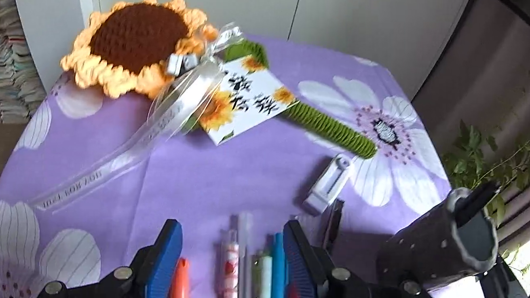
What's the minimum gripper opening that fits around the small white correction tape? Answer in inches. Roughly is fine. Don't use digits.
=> One inch.
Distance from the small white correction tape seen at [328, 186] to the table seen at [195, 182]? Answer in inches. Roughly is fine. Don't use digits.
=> Five inches.
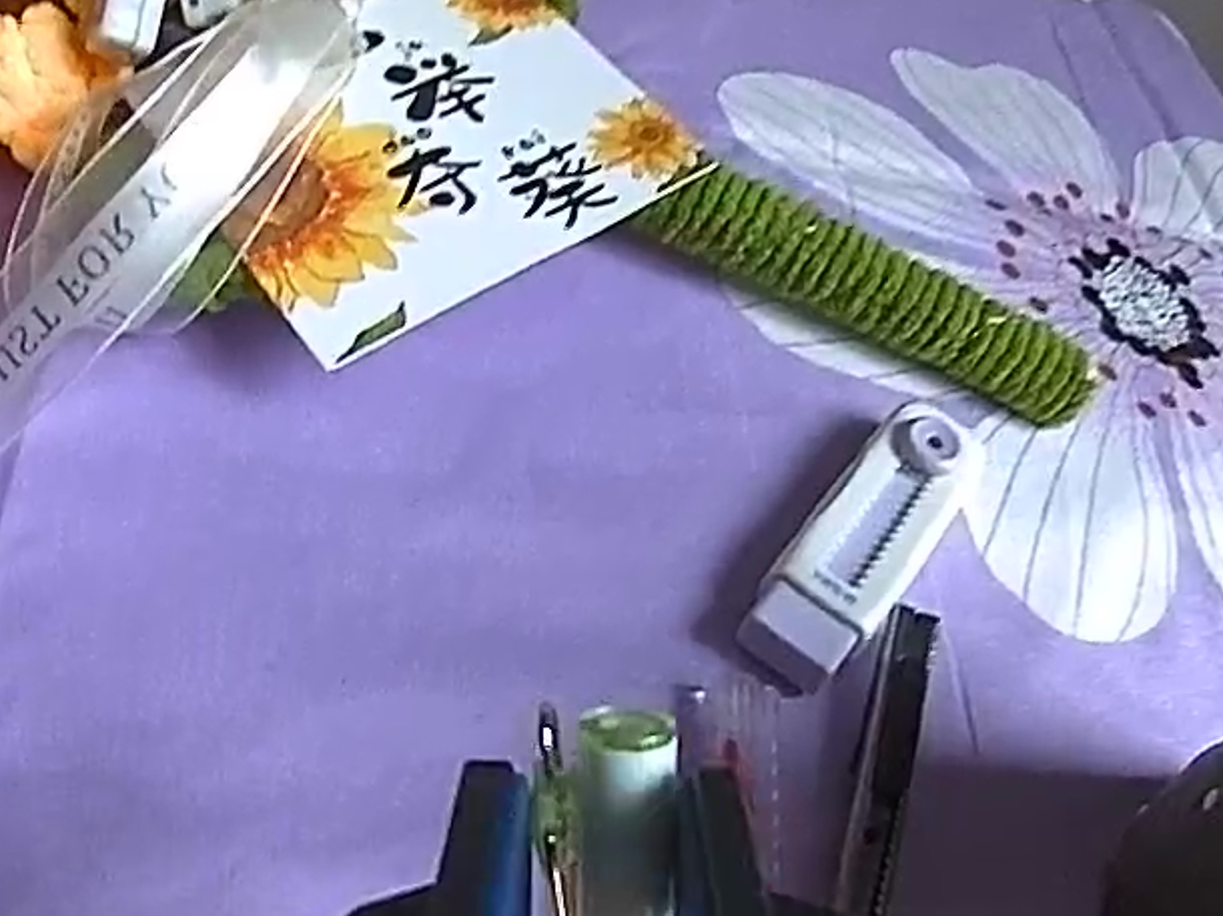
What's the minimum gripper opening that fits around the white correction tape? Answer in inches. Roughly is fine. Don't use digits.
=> One inch.
